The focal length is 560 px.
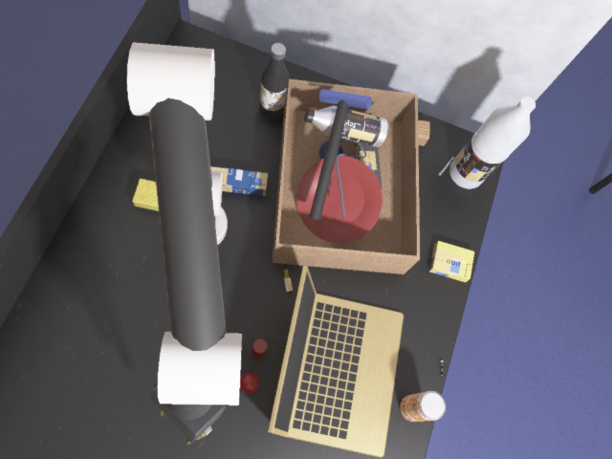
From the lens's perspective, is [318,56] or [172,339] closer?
[172,339]

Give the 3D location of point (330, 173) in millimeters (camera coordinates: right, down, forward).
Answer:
(52, -118, 1195)

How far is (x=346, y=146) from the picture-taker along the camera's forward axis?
137.1 centimetres

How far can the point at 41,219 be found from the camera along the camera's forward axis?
3.724 ft

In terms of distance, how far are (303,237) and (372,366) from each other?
32.0cm

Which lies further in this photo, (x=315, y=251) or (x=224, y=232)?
(x=224, y=232)

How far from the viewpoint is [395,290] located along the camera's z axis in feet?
4.152

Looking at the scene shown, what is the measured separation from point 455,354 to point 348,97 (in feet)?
3.588

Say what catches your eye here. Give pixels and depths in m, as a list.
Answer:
- bottle [274,84]: 1.242 m
- can [423,406]: 1.054 m
- laptop [338,372]: 1.176 m

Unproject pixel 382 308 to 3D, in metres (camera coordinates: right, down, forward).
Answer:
(0.167, 0.173, 1.236)

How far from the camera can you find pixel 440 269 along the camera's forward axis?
126.5cm

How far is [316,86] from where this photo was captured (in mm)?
1290

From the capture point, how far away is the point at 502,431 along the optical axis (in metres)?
1.842

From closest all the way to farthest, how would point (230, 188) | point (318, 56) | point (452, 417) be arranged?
1. point (230, 188)
2. point (318, 56)
3. point (452, 417)

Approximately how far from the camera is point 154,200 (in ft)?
4.053

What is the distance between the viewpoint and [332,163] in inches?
46.97

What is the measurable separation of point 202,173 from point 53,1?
1.921 meters

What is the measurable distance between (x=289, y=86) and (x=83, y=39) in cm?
126.3
